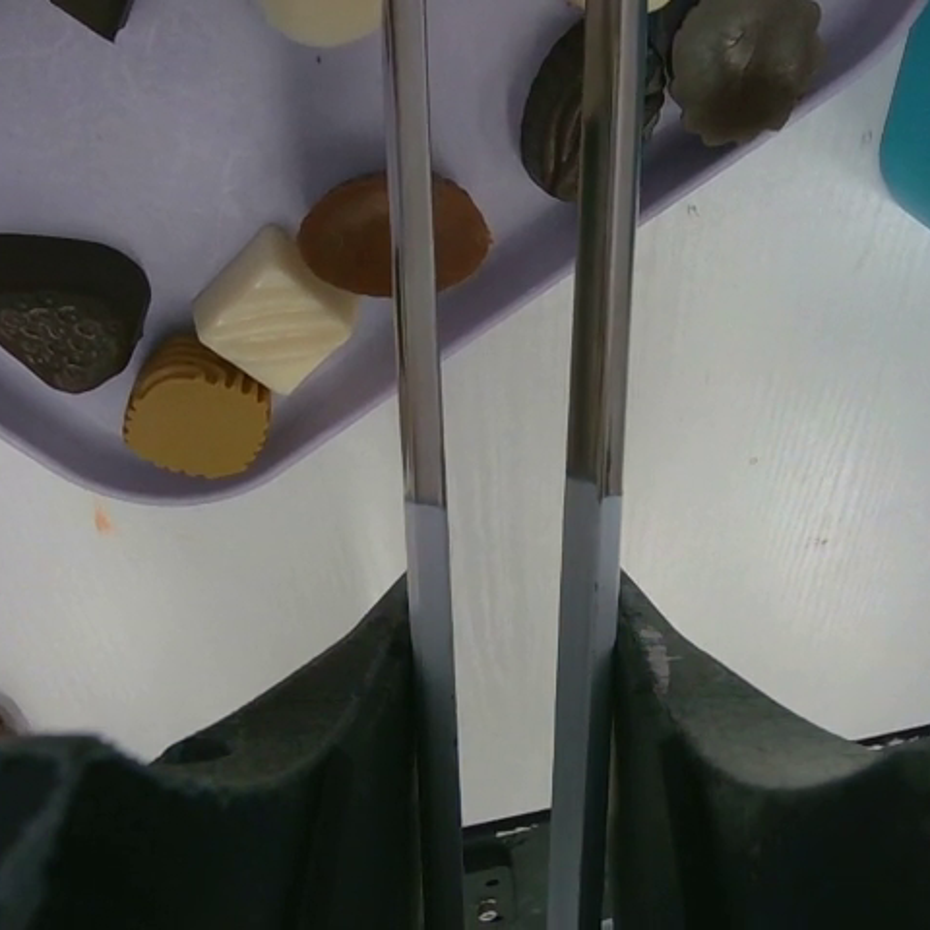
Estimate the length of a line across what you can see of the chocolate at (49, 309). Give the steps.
Physical size ≈ 2.7 cm
Edge pixels: (34, 372), (67, 240)
Size in pixels = √((67 − 34)² + (372 − 240)²) = 136 px
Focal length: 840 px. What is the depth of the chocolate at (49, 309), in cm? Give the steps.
Distance = focal length × physical size ÷ size in pixels = 840 × 2.7 ÷ 136 = 16.7 cm
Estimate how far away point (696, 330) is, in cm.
21.7
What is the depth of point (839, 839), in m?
0.04
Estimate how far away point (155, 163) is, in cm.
16.0
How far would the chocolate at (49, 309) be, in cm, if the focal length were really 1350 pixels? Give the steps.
Distance = focal length × physical size ÷ size in pixels = 1350 × 2.7 ÷ 136 = 26.8 cm
